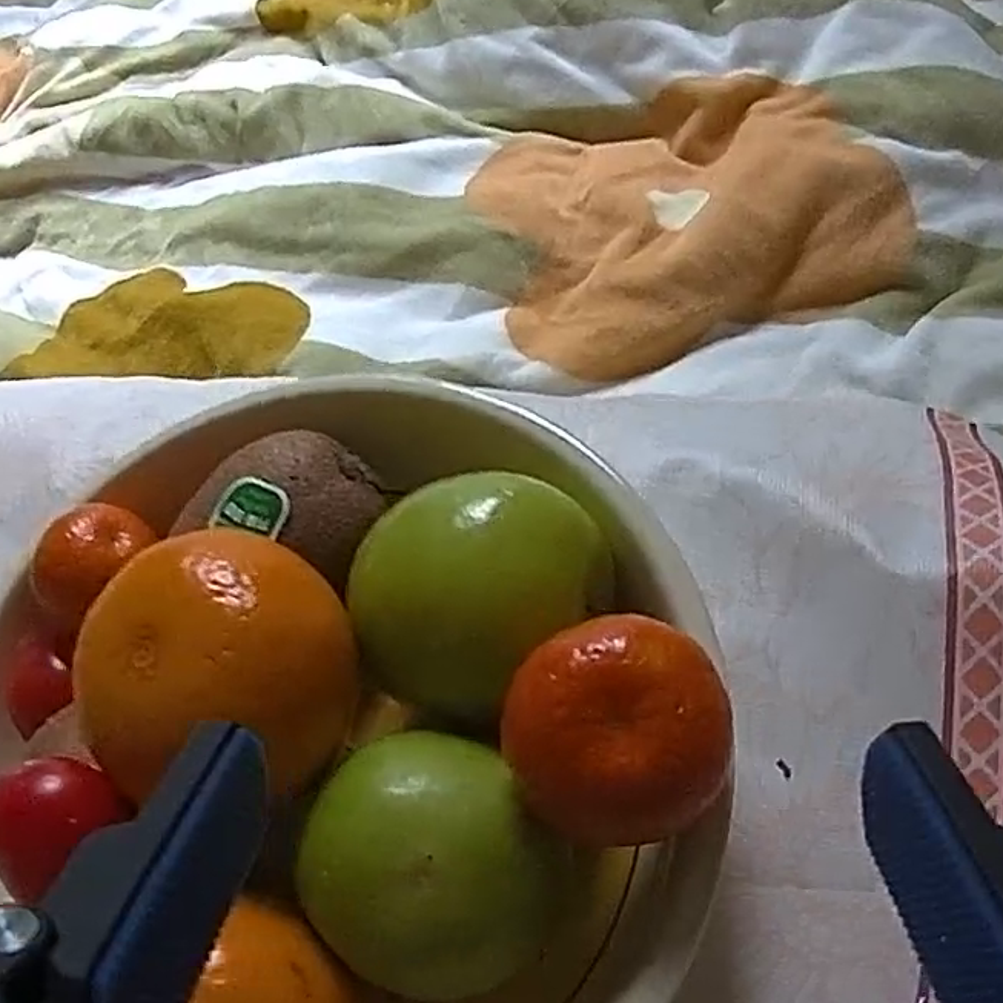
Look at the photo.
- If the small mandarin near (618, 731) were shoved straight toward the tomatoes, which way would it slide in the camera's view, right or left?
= left
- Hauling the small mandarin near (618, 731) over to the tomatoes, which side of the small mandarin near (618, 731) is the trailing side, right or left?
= right
